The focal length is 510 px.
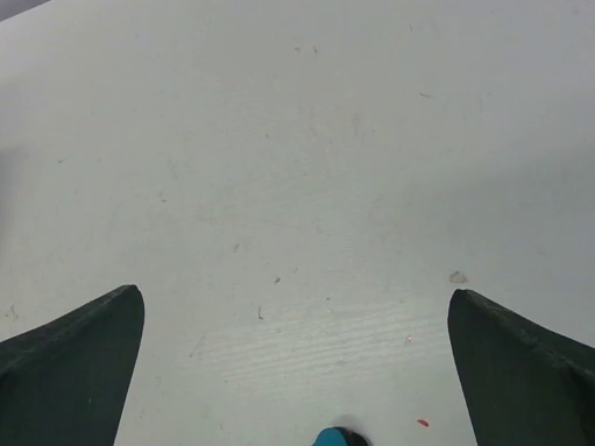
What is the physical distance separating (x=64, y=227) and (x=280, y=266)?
22.6cm

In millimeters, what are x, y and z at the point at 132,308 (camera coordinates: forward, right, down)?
(139, -45, 23)

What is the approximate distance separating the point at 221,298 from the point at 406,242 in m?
0.15

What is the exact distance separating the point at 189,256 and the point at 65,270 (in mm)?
131

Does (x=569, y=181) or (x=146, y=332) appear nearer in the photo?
(x=569, y=181)

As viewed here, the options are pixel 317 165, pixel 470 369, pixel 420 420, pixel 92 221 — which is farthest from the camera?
pixel 92 221

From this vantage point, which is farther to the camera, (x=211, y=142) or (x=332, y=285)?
(x=211, y=142)

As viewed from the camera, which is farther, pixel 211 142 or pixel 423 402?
pixel 211 142

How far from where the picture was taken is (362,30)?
418 mm

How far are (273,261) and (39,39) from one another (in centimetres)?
39.7

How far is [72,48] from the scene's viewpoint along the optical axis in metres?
0.54

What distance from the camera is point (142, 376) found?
1.322 feet

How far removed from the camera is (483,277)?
331mm

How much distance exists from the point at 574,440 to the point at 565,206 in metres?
0.28

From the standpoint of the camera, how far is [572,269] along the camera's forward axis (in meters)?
0.31

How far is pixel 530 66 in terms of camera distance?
1.177 ft

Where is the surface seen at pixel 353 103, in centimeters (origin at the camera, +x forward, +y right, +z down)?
(40.2, 4.5, -9.5)

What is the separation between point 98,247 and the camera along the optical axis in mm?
456

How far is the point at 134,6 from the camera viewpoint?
52.4cm

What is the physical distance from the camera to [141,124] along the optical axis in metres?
0.48

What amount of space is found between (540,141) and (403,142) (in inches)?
3.70

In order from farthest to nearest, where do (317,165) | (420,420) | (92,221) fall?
(92,221) > (317,165) > (420,420)

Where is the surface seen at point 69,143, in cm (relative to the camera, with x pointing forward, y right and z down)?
(50.4, -22.6, -7.8)
